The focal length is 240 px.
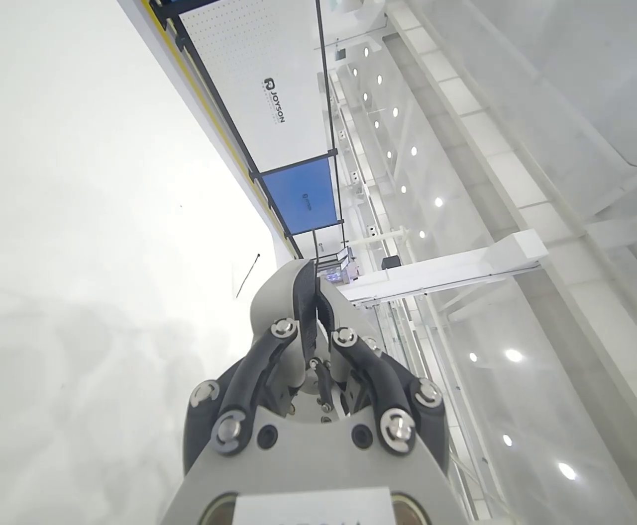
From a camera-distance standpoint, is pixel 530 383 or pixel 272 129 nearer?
pixel 272 129

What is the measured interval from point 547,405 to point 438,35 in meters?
5.292

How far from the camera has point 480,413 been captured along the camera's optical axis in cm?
366.9

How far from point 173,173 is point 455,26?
15.793ft

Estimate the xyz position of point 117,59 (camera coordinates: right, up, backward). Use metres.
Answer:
(-0.222, 0.245, -0.244)

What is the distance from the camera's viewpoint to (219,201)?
1.449 ft

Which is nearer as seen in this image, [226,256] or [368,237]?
[226,256]

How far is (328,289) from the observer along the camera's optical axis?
0.398 ft

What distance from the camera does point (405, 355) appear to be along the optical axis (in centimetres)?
512.5

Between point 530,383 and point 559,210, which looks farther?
point 530,383

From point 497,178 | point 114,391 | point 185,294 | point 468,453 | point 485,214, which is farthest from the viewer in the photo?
point 468,453

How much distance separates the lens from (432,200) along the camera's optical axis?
4078 mm

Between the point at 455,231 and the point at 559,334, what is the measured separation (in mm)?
1960

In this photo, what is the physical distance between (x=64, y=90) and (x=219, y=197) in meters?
0.265

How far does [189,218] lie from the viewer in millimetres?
337

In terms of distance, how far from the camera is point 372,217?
5.117 metres

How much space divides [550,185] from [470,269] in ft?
3.714

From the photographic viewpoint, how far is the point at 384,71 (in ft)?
14.814

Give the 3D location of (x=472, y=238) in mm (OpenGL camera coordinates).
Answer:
(2394, 560, -3374)

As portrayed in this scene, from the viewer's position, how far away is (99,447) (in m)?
0.162

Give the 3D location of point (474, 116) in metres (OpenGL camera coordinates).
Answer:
(2.099, 2.081, -2.894)

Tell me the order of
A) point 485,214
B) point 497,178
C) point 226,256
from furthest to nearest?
point 485,214 → point 497,178 → point 226,256

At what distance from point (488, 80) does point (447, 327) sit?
12.788 ft
